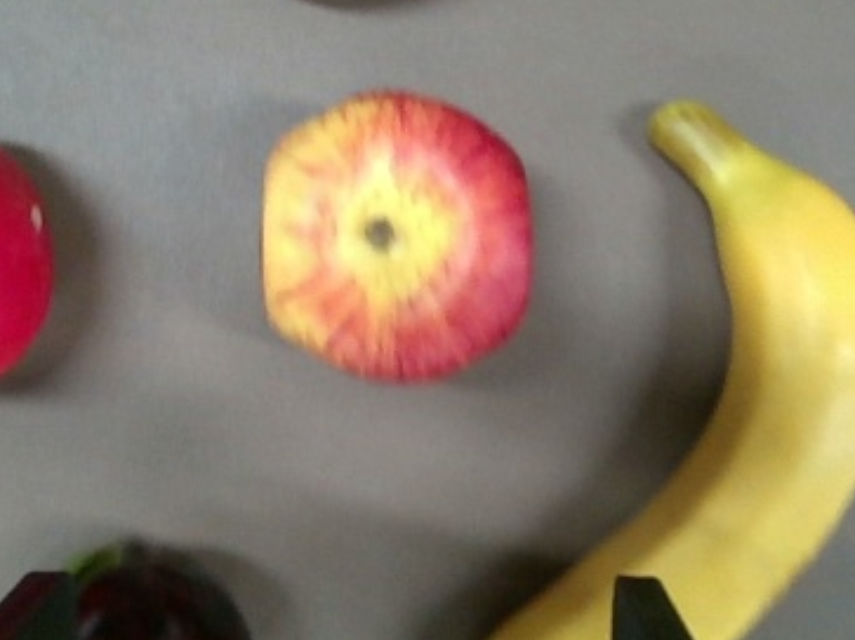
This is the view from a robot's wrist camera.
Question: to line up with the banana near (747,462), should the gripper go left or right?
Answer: Right

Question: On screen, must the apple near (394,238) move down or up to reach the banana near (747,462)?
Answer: Down

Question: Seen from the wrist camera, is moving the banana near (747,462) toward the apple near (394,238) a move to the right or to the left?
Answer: Left

